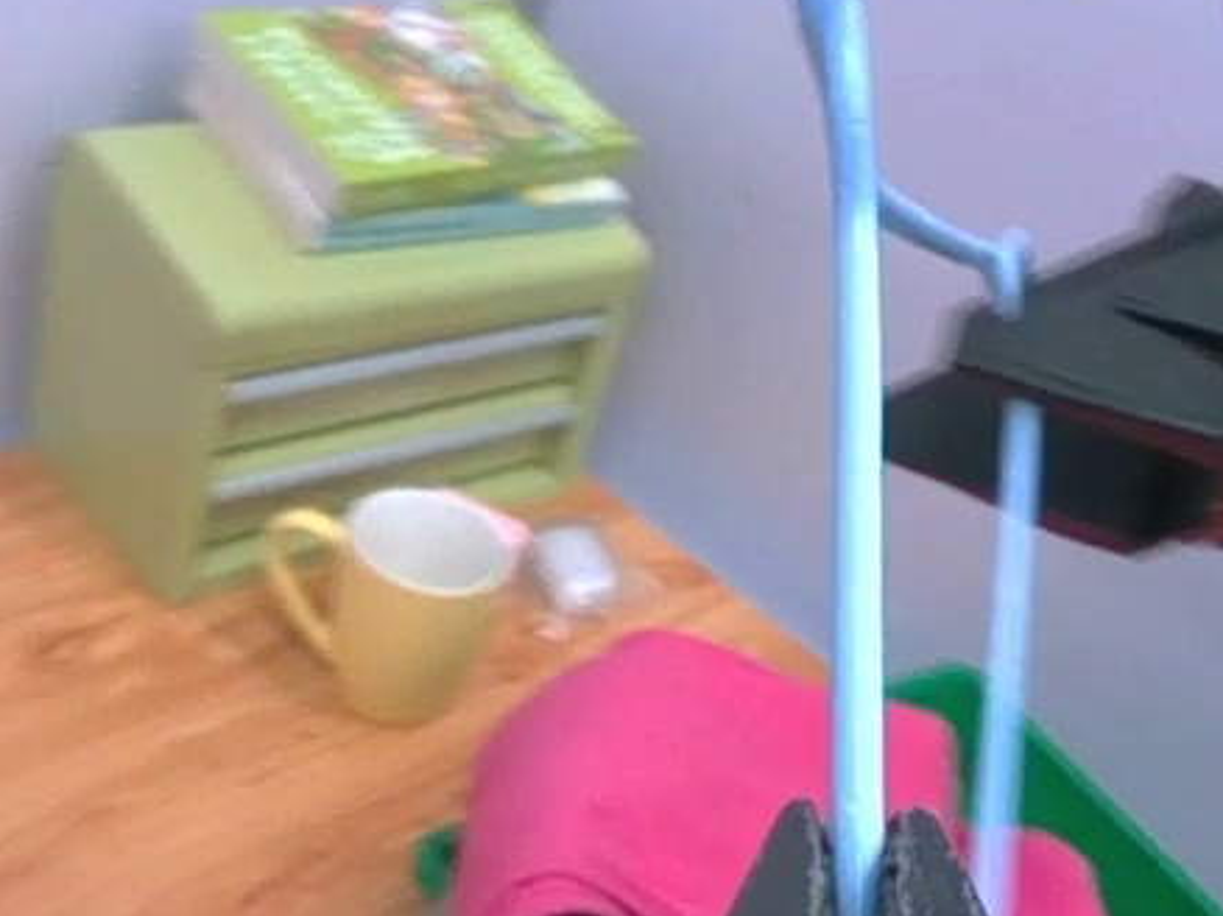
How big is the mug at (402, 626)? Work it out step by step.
True size ≈ 12.0 cm
Endpoints: (375, 492), (422, 722)
Size in the image = √((422 − 375)² + (722 − 492)²) = 235 px
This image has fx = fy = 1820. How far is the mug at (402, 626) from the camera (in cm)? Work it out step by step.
Distance from the camera = focal length × true size / size in the image = 1820 × 12.0 / 235 = 92.9 cm
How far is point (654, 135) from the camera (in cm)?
110.0
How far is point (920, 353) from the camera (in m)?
1.042
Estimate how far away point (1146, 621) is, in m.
1.018
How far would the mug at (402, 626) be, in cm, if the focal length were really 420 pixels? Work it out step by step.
Distance from the camera = focal length × true size / size in the image = 420 × 12.0 / 235 = 21.4 cm
